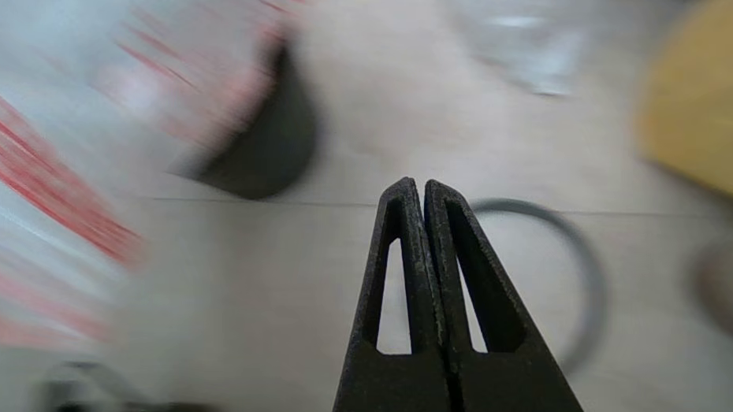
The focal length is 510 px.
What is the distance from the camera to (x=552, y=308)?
666mm

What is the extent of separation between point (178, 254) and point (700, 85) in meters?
0.718

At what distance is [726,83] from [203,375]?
0.745 m

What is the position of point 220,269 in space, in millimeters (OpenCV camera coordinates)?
(-214, 92, 742)

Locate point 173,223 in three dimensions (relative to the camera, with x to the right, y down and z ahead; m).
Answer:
(-0.289, 0.026, 0.765)

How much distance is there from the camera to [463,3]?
0.705 metres

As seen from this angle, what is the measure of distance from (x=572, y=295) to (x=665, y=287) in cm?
12.1

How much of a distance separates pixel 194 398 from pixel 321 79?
1.626ft

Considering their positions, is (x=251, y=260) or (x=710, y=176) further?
(x=251, y=260)

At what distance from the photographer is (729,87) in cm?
53.1

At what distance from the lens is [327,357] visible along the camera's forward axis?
695mm

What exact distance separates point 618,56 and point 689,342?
40.0 cm

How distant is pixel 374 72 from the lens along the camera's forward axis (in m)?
0.759

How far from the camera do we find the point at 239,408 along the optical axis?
0.698m

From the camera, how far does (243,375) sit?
706mm

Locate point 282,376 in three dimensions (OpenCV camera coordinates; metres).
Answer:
(-0.117, 0.236, 0.698)

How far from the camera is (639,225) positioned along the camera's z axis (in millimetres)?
668

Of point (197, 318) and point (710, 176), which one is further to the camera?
point (197, 318)

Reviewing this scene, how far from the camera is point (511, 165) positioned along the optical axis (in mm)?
706

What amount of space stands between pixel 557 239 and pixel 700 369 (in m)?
0.240
